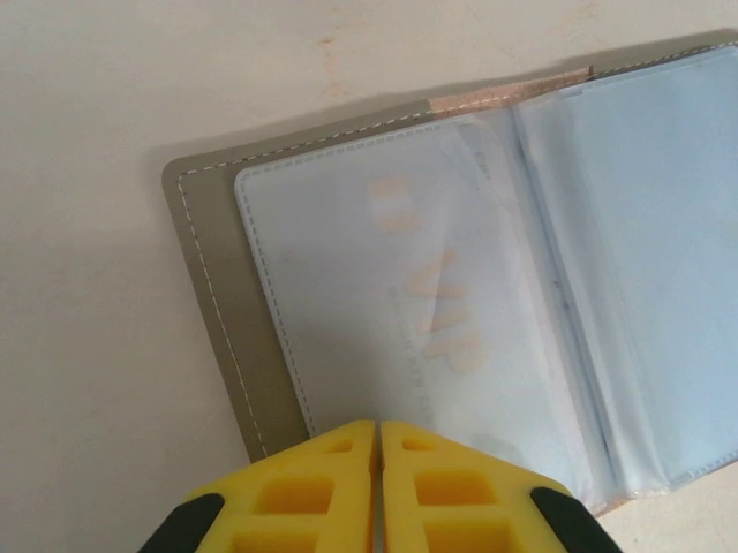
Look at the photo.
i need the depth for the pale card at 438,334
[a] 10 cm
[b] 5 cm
[a] 10 cm
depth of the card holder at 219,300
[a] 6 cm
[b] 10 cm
[b] 10 cm
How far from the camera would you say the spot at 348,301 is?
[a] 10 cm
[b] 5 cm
[a] 10 cm
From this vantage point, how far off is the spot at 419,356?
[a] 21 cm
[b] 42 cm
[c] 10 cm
[c] 10 cm
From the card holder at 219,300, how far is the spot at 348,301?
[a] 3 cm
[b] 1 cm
[a] 3 cm
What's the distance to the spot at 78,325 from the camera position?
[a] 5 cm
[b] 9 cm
[b] 9 cm
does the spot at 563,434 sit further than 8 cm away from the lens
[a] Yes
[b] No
[a] Yes
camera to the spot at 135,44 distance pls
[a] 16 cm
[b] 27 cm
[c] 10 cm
[c] 10 cm
